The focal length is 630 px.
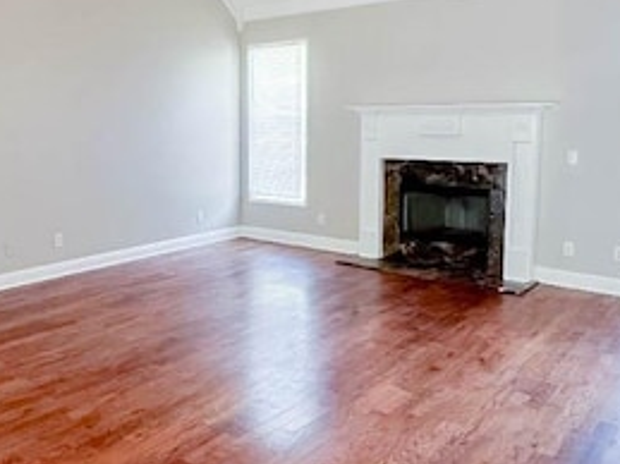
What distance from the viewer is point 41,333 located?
4406 millimetres

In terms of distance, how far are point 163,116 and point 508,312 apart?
159 inches

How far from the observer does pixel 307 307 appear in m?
5.23

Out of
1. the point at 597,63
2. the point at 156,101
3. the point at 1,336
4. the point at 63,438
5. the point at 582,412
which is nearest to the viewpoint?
the point at 63,438

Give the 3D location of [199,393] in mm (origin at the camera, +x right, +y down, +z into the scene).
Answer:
(-648, 896, 3572)

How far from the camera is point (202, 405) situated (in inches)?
135

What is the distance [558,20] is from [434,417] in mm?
4074

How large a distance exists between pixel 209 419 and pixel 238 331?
1359 millimetres

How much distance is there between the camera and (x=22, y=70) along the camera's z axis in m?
5.33

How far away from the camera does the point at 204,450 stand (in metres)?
2.97

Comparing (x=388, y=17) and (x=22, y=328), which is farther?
(x=388, y=17)

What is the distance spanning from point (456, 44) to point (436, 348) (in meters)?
3.37

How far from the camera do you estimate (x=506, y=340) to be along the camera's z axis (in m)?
4.62

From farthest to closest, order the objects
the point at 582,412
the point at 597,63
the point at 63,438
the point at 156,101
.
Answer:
the point at 156,101 → the point at 597,63 → the point at 582,412 → the point at 63,438

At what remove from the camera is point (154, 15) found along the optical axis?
21.4ft

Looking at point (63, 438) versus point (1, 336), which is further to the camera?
point (1, 336)

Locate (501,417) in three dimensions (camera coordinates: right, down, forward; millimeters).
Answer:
(944, 929, 3457)

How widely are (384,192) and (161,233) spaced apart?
2.52 m

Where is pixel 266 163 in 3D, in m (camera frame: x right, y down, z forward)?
(-0.60, -0.90, 7.92)

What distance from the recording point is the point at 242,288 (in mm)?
5763

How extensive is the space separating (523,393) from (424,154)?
3.26 meters

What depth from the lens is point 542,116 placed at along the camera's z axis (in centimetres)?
596

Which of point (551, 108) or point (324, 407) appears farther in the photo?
point (551, 108)
